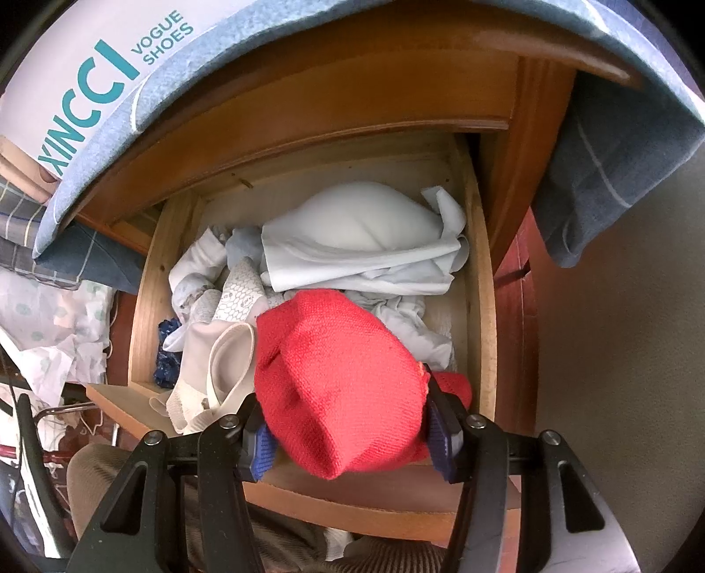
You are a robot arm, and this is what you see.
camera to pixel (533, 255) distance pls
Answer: I'd estimate 338 millimetres.
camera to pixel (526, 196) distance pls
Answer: I'd estimate 148 millimetres.
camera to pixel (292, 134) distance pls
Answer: I'd estimate 126 millimetres.
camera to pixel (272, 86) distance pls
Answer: I'd estimate 88 millimetres.
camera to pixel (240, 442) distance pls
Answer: I'd estimate 71 millimetres.
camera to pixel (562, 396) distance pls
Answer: I'd estimate 230 millimetres.
